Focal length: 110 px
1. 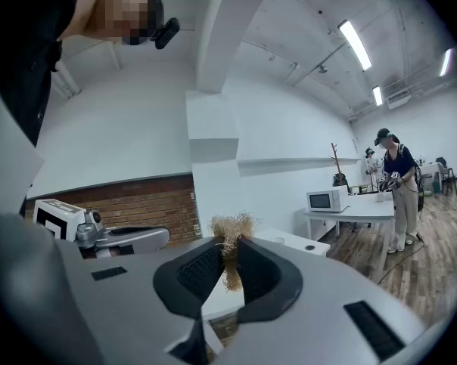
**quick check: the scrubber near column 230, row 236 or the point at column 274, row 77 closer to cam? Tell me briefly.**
the scrubber near column 230, row 236

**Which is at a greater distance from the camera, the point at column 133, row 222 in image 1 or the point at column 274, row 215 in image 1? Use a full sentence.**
That would be the point at column 274, row 215 in image 1.

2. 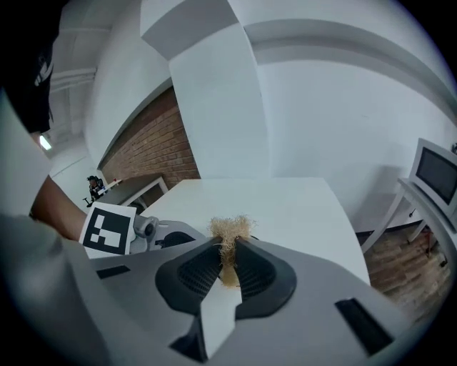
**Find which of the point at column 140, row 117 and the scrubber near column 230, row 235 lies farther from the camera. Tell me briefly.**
The more distant is the point at column 140, row 117.

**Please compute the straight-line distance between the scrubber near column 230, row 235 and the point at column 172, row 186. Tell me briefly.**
Looks like 1.23 m.

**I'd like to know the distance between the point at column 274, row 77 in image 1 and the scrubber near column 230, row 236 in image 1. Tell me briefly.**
The distance is about 2.59 m.

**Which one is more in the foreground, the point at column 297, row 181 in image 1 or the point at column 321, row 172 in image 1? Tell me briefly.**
It's the point at column 297, row 181 in image 1.

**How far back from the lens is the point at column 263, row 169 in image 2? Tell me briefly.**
It's roughly 0.49 m from the lens.

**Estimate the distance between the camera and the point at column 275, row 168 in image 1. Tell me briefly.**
Around 1.39 m.

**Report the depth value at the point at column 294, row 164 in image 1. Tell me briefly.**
It's roughly 1.52 m from the lens.

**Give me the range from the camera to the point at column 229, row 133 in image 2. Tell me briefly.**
I'd estimate 0.46 m.

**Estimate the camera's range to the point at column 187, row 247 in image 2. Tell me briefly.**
Somewhere near 0.08 m.

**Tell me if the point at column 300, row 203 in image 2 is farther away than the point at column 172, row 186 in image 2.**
No

